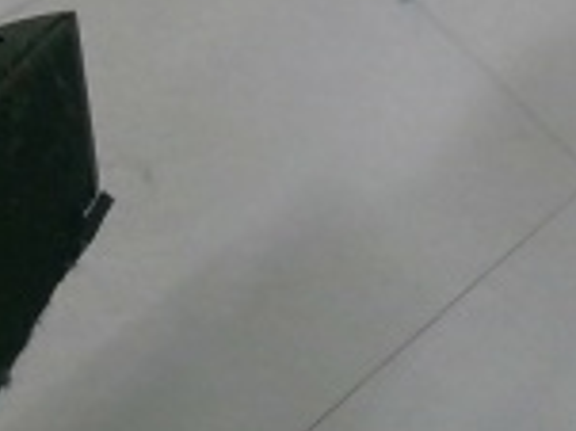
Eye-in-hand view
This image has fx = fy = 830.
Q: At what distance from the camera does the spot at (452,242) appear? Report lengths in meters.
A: About 0.140 m.
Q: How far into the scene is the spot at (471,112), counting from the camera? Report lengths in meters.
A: About 0.149 m.
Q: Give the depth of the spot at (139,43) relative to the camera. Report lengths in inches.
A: About 6.1 in.
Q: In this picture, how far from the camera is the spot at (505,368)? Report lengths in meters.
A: About 0.132 m.
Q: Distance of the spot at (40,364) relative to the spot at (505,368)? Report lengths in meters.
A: About 0.072 m.
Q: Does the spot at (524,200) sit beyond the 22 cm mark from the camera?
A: No.
